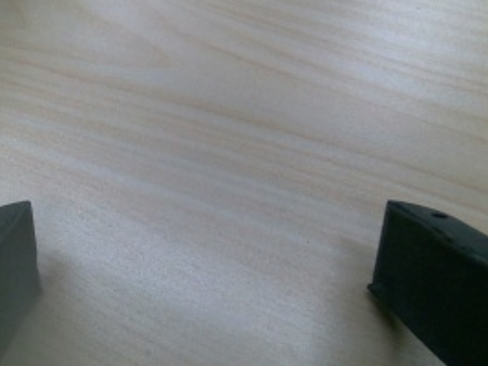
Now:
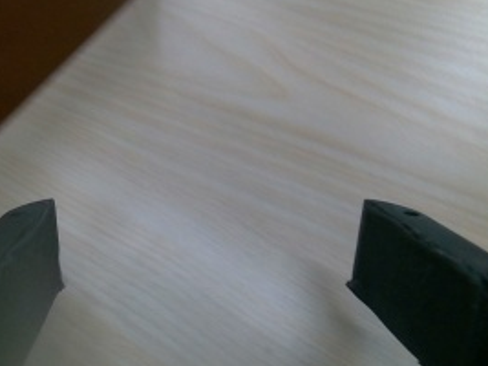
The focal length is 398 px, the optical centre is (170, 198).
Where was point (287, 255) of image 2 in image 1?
[168, 240]
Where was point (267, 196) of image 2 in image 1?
[145, 176]
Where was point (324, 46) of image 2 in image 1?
[208, 7]
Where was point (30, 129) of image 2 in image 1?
out of view
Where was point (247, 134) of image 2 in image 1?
[123, 108]
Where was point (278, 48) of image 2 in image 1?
[159, 12]
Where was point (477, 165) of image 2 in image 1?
[368, 122]
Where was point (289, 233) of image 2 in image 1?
[170, 215]
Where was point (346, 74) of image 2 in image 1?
[231, 35]
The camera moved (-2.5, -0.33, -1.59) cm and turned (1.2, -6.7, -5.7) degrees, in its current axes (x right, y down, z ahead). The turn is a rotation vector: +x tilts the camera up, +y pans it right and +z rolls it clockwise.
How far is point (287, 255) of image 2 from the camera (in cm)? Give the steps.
Same point in image 1: (168, 240)
Lens distortion: small
Corrected for the turn = (168, 240) rotated by (-1.2, 6.7, 5.7) degrees = (210, 251)
Parallax in x = 210 - 287 = -77 px
Pixels from centre = 210 - 170 = 40 px
Depth = (focal length × move right - pixels from centre × move ahead) / parallax = (398 × (-2.5) - 40 × (-1.59)) / (-77) = (-995 - (-63.6)) / (-77) = -931.4 / (-77) = 12.1 cm
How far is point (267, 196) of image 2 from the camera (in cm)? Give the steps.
Same point in image 1: (145, 176)
Lens distortion: small
Corrected for the turn = (145, 176) rotated by (-1.2, 6.7, 5.7) degrees = (193, 184)
Parallax in x = 193 - 267 = -74 px
Pixels from centre = 193 - 170 = 23 px
Depth = (focal length × move right - pixels from centre × move ahead) / parallax = (398 × (-2.5) - 23 × (-1.59)) / (-74) = (-995 - (-36.57)) / (-74) = -958.43 / (-74) = 13.0 cm
